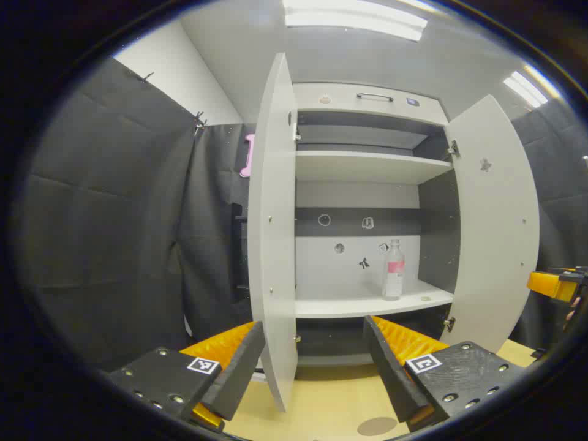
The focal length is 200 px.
the depth at point (398, 259)?
=> about 50.3 centimeters
I need to know: is point (179, 149) over 44 centimeters from the camera?
=> yep
what is distance of point (167, 157) to the camera
=> about 88.5 centimeters
Can you tell if point (235, 154) is closer to the camera than point (369, 254)?
=> nope
How far into the scene is point (348, 285), counting from the camera?
=> about 70.4 centimeters
distance from camera to point (424, 192)?
=> about 65.7 centimeters
How far do you reckon point (179, 149) is from point (424, 192)?
=> about 132.4 centimeters
I'm wondering how far point (369, 254) is from point (235, 154).
=> about 99.2 centimeters
